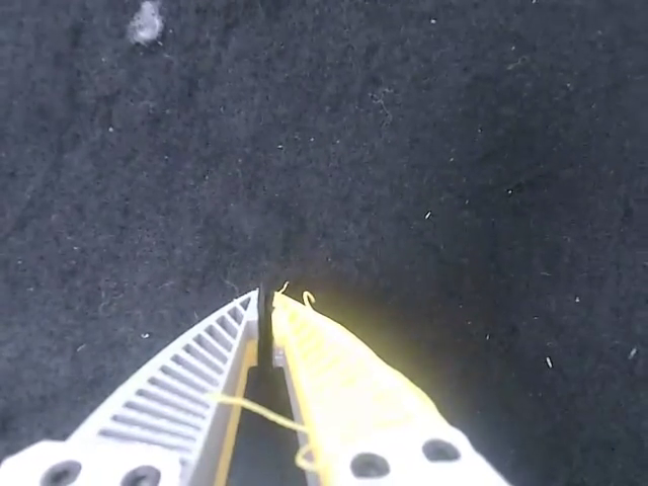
> How far is the spot at pixel (315, 425) located from the spot at pixel (171, 91)? Use centimeters. Leave out the unit.
10.3
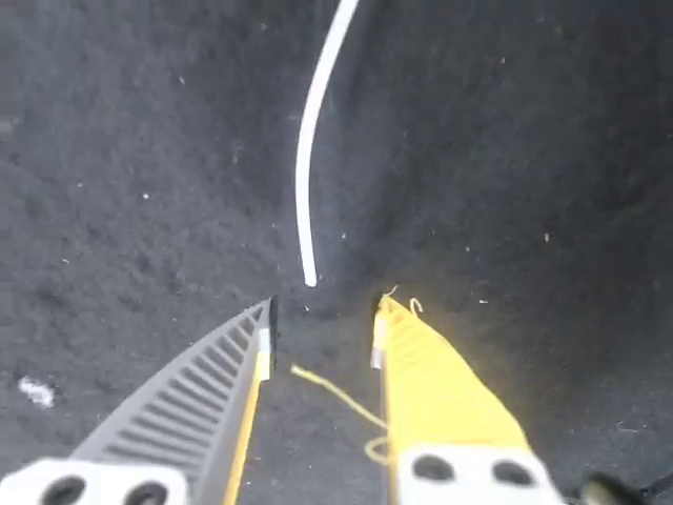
> How far is the spot at pixel (447, 413) located from the spot at pixel (638, 346)? Use centimeters. Leave out the unit.
12.1
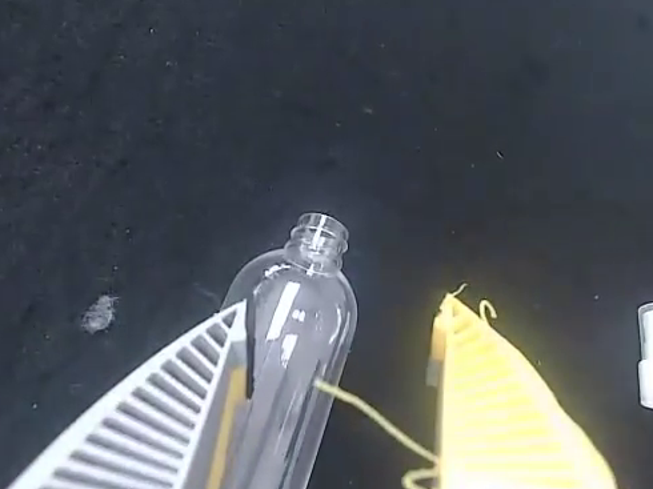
> How far is the spot at pixel (592, 36) located from the spot at pixel (497, 67)? Use centimeters. Leave out the unit.
7.4
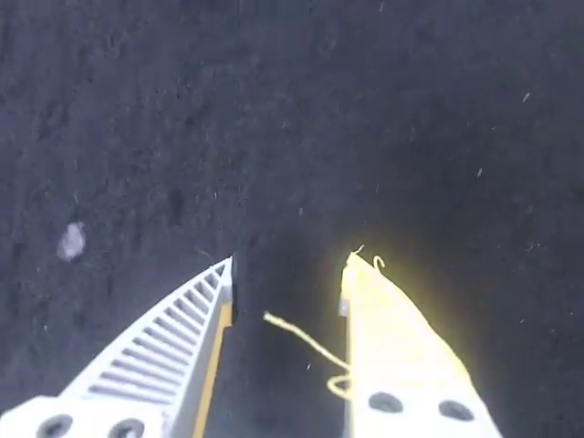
> How far is the spot at pixel (324, 404) located from the spot at pixel (107, 234)? Use centimeters. Leave out the unit.
10.3
